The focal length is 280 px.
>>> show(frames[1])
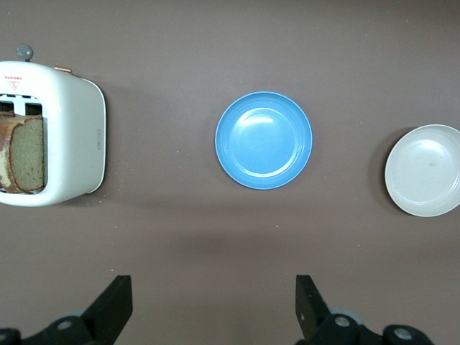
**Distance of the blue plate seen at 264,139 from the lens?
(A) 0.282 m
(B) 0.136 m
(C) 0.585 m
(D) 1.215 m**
C

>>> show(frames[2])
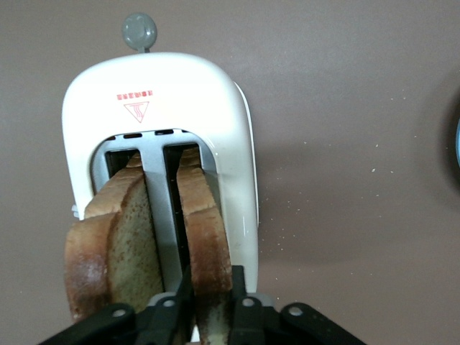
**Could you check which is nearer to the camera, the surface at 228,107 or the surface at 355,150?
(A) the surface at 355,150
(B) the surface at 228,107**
B

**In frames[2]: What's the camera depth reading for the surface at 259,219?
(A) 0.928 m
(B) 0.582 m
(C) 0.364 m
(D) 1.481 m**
C

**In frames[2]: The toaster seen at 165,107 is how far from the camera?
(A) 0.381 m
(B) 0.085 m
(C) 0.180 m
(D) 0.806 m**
C

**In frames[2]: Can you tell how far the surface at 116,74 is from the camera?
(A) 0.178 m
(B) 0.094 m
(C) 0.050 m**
A

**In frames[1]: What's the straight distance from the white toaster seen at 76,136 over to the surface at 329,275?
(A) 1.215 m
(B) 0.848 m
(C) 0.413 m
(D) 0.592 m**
D

